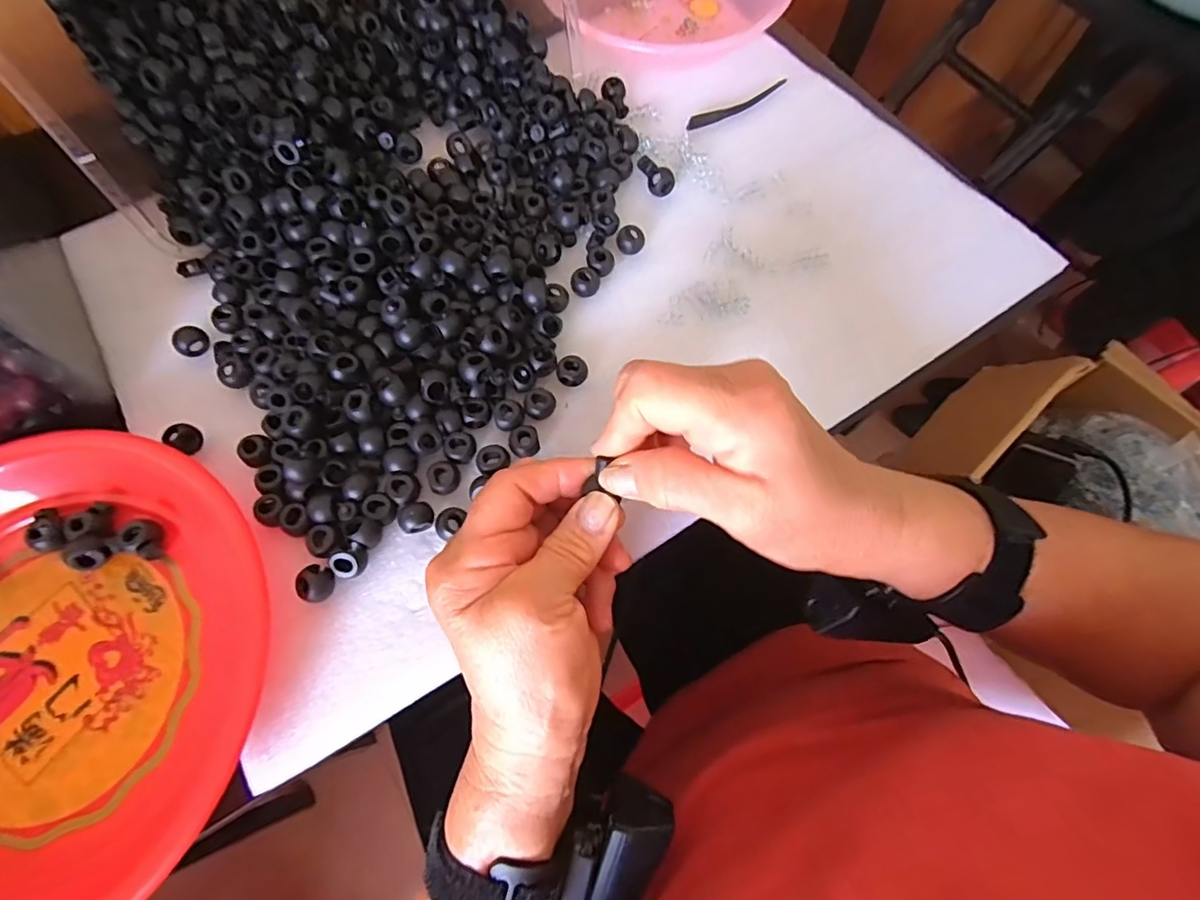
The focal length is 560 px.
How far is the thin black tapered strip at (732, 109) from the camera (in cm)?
40.7
